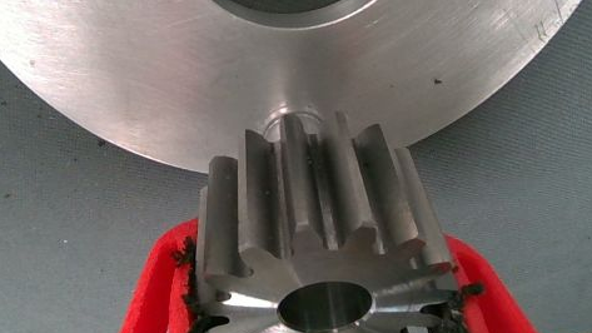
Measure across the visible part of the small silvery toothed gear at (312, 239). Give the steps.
True size ≈ 3.7 cm
Edge pixels: (198, 256), (436, 221)
Size in pixels = √((436 − 198)² + (256 − 221)²) = 241 px
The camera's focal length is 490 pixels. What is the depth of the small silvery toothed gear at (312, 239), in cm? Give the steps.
Depth = focal length × true size ÷ size in pixels = 490 × 3.7 ÷ 241 = 7.5 cm
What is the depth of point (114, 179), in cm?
13.1
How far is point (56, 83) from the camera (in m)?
0.104
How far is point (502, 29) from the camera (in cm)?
10.9
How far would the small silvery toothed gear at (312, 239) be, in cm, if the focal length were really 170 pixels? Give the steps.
Depth = focal length × true size ÷ size in pixels = 170 × 3.7 ÷ 241 = 2.6 cm
